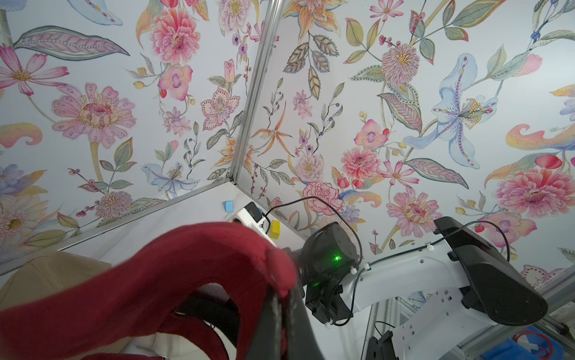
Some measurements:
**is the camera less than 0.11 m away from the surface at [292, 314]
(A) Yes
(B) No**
(A)

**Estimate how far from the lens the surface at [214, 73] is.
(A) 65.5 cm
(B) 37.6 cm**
(A)

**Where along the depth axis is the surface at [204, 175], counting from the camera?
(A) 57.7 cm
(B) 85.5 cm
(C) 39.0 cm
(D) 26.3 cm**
(B)

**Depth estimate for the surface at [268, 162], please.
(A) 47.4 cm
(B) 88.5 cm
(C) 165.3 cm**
(B)

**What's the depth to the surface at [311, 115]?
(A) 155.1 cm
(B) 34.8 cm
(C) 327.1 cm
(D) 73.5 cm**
(D)

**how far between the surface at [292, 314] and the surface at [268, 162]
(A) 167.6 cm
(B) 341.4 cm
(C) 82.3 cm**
(C)

